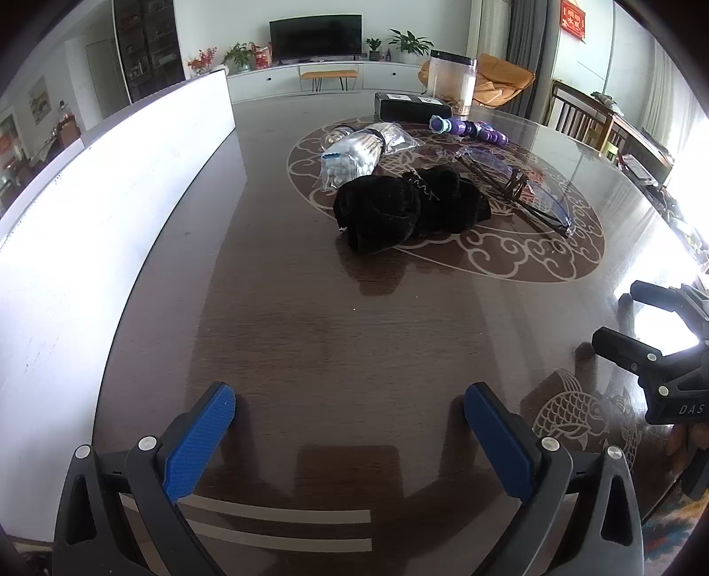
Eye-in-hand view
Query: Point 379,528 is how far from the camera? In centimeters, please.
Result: 8.4 cm
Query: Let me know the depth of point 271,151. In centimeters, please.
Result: 25.6 cm
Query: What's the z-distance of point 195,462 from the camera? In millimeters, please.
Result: 70 mm
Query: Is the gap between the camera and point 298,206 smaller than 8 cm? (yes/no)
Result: No
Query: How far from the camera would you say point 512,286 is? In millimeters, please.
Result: 151 mm
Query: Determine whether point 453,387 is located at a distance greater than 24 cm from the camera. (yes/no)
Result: No
